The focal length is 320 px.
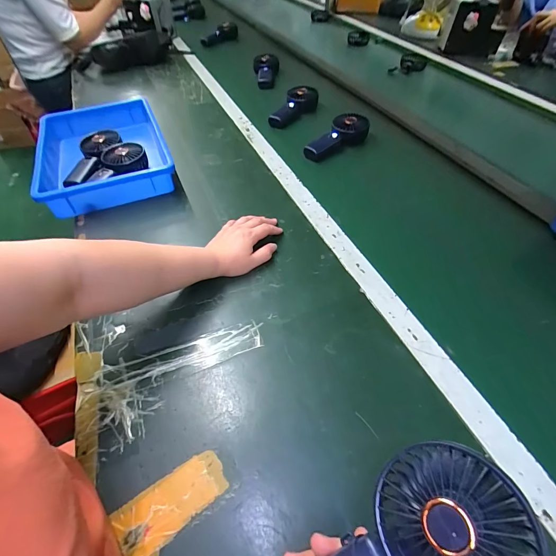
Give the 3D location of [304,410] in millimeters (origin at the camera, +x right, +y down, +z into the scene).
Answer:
(30, 151, 365)

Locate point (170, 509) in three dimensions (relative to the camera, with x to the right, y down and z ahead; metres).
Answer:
(-0.103, 0.220, 0.305)

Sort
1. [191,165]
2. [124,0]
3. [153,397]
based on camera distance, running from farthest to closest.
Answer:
1. [124,0]
2. [191,165]
3. [153,397]

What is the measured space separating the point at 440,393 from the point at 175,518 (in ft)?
1.013

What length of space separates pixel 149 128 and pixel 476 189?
820mm

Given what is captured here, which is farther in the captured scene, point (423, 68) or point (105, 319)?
point (423, 68)

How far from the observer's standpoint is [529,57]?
111.8 centimetres

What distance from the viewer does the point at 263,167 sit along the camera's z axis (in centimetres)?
71.5

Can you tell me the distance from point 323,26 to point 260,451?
81.75 inches

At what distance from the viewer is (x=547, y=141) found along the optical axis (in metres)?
1.187

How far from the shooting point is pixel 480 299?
0.770 m

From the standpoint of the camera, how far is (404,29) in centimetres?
135.3

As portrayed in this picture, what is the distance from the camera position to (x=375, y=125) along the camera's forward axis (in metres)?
0.847

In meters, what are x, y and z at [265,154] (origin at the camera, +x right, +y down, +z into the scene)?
(-0.029, -0.286, 0.745)

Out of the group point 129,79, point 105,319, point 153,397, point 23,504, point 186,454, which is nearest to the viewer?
point 23,504

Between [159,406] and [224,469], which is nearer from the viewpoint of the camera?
[224,469]

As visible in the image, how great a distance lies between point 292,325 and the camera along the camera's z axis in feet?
1.434

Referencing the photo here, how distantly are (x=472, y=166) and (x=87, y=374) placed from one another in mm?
839

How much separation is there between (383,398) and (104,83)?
132.3cm

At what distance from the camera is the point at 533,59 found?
1115mm

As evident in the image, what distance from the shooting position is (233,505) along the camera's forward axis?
307 mm

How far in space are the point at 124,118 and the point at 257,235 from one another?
24.33 inches

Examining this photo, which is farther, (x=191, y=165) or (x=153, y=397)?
(x=191, y=165)
